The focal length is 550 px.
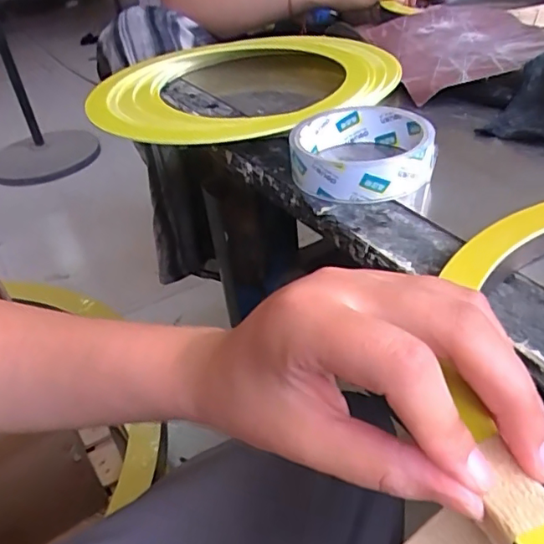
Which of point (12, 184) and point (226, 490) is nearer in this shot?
point (226, 490)

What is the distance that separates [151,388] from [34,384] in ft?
0.245

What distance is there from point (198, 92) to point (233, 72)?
70mm

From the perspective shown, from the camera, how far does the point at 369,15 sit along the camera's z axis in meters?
0.708

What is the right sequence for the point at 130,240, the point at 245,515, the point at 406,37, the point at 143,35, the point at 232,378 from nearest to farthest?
the point at 232,378
the point at 245,515
the point at 406,37
the point at 143,35
the point at 130,240

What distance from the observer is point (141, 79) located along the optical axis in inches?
19.08

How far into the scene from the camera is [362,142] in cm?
39.3

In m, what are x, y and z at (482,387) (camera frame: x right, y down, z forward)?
(0.065, 0.035, 0.171)

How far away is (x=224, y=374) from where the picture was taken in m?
0.215

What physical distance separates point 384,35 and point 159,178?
12.90 inches

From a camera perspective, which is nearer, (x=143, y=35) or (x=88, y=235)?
(x=143, y=35)

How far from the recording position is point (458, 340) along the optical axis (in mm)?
169

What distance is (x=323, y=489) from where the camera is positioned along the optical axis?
0.418 meters

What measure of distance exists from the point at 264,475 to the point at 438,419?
298 mm

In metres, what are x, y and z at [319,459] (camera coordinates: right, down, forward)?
(0.016, 0.063, 0.188)

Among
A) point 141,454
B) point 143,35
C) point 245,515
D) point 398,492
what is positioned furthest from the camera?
point 141,454

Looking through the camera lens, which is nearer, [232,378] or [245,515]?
[232,378]

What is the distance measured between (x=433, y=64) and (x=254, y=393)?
398 mm

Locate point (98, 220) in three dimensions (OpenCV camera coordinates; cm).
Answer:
(-66.9, -19.8, 213.2)

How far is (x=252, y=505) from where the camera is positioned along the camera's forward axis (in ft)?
1.352

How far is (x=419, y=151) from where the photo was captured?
322 mm

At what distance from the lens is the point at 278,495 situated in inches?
16.53

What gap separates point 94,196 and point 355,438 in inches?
83.14
